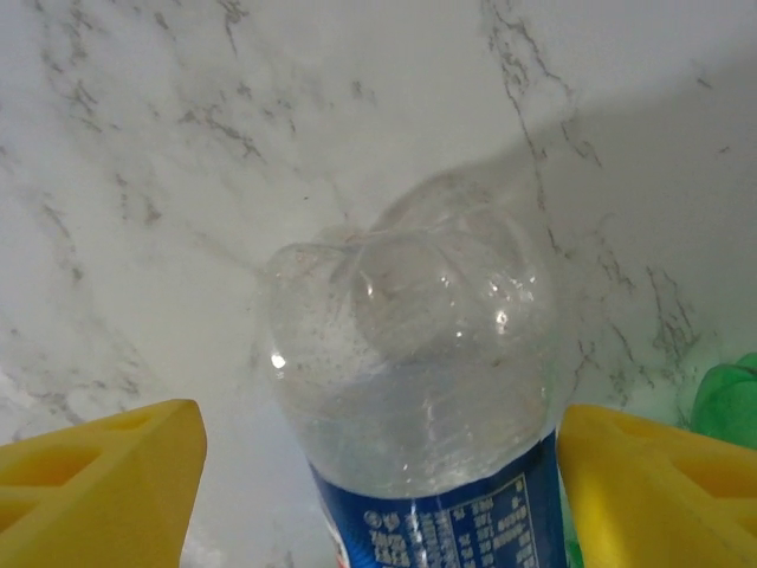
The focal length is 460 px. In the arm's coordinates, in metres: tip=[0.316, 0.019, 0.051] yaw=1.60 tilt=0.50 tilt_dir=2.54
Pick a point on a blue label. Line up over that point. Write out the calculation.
Blue label: pixel (500, 521)
Going straight down, the gripper lands at: (340, 370)
Offset right in the picture ≈ 0.018 m
Offset up in the picture ≈ -0.013 m
Picture right, in the arm's axes = (cos(yaw), sin(yaw)) = (cos(1.60), sin(1.60)) = (-0.029, 1.000)
Picture up, in the arm's axes = (-sin(yaw), cos(yaw)) = (-1.000, -0.029)
Move = offset right * picture right + offset up * picture up = 0.018 * (-0.029, 1.000) + (-0.013) * (-1.000, -0.029) = (0.012, 0.018) m
Target = tip + move = (0.316, 0.019) + (0.012, 0.018) = (0.328, 0.037) m
Distance to move = sqrt(0.012^2 + 0.018^2) = 0.022 m
Already lined up (within 0.02 m)? 0.022 >= 0.02, so no
